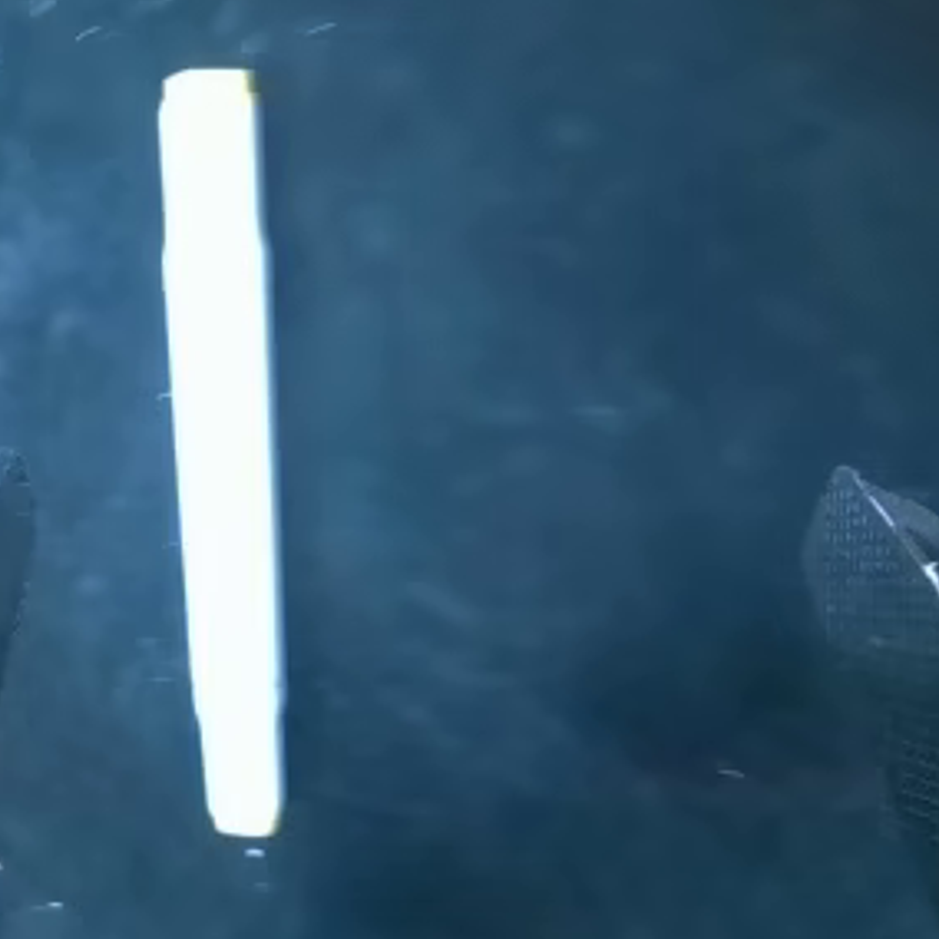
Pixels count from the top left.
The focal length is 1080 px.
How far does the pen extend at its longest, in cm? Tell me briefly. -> Looks like 15.3 cm.
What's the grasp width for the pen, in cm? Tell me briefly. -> Just about 2.0 cm.
